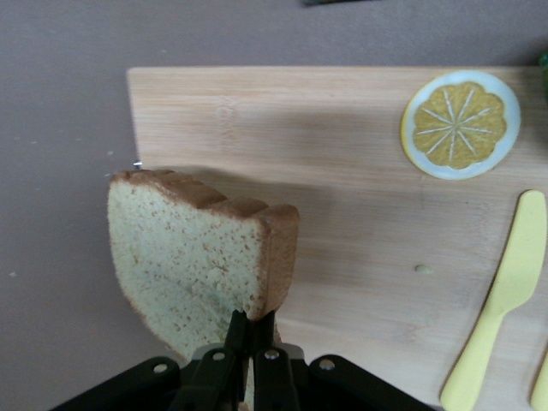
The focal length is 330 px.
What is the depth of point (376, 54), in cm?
18.8
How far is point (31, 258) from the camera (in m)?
0.317
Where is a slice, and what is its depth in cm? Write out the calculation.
Pixel: (461, 120)
Edges: (423, 87), (498, 162)
Apparent size = sqrt((498 - 423)**2 + (162 - 87)**2) = 106 px
Actual size ~ 5.8 cm
Distance from the camera = focal length * actual size / apparent size = 330 * 5.8 / 106 = 18.1 cm
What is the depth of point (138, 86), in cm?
21.9
